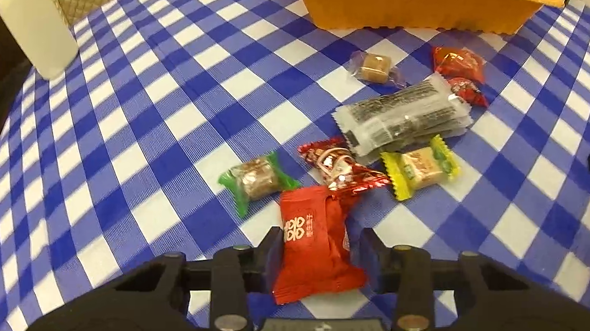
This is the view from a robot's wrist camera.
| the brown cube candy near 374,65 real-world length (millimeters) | 40 |
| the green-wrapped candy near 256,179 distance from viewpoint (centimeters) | 18.2 |
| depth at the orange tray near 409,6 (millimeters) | 245 |
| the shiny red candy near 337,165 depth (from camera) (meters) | 0.181 |
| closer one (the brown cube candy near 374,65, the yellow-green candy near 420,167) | yellow-green candy |
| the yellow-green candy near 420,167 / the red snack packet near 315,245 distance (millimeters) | 84 |
